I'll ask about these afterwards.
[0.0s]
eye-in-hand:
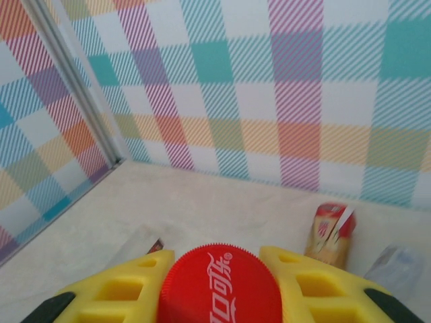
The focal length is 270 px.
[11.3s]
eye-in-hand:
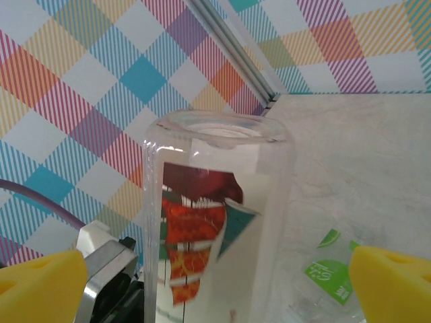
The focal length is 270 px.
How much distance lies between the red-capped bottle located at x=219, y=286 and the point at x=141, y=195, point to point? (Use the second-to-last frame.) 69 centimeters
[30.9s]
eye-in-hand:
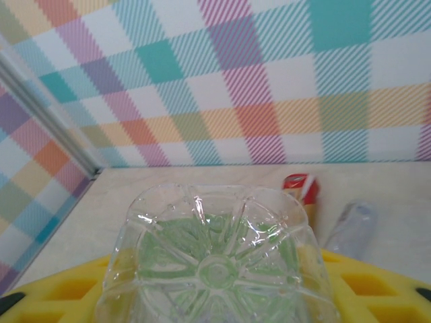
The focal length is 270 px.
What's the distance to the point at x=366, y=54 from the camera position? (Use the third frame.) 43 centimeters
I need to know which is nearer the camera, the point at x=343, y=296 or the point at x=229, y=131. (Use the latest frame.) the point at x=343, y=296
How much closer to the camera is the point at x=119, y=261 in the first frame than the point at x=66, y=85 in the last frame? 22 centimeters
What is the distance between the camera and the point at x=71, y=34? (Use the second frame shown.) 56 centimeters
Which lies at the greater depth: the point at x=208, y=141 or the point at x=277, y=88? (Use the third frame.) the point at x=208, y=141
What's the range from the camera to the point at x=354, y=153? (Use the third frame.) 58 centimeters
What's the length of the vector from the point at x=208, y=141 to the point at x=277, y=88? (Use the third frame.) 24 centimeters
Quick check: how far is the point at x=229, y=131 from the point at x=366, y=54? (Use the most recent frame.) 32 centimeters
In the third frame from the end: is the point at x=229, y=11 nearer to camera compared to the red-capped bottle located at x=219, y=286 no
